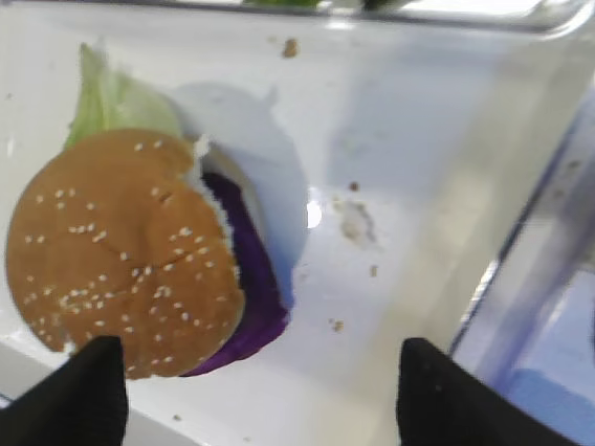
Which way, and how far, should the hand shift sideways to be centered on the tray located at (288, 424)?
Looks like 0.5 inches right.
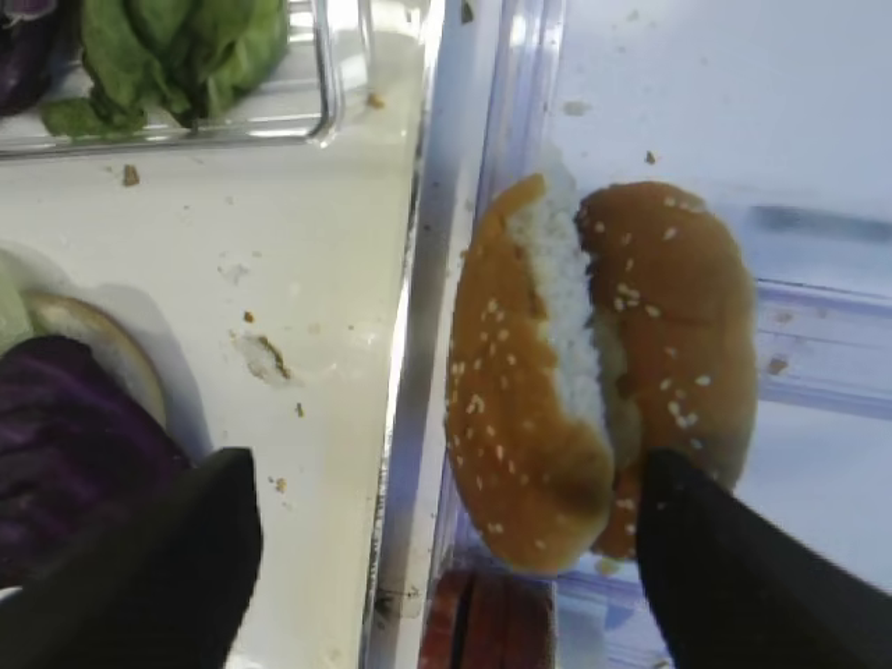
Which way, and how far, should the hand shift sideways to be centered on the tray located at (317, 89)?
Looks like 1.6 inches left.
